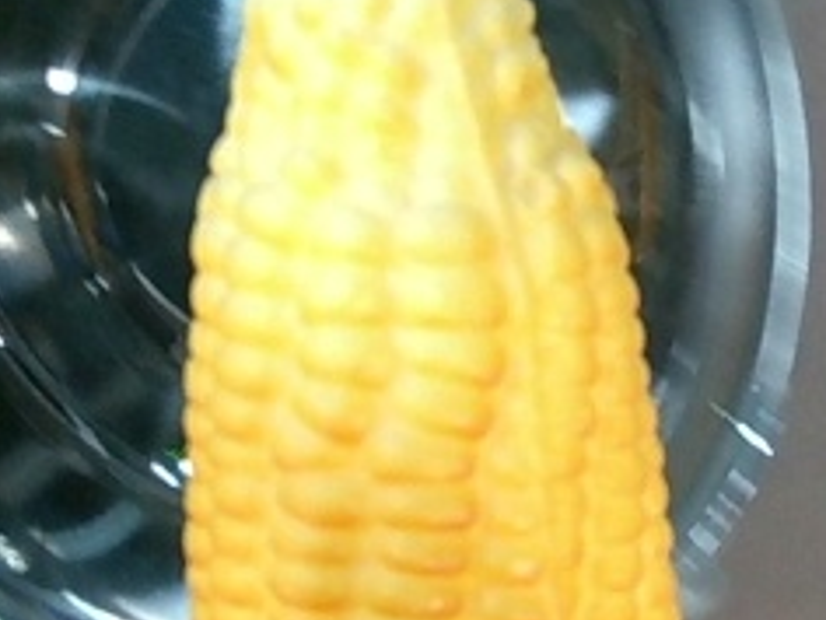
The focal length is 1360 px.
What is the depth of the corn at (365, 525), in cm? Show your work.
Real size ≈ 4.1 cm
Edges: (186, 541), (664, 500)
Size in the image = sqrt((664 - 186)^2 + (541 - 500)^2) = 480 px
Distance = focal length * real size / size in the image = 1360 * 4.1 / 480 = 11.6 cm
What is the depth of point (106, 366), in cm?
38.5
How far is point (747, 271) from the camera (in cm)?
25.2
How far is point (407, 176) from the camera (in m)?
0.10
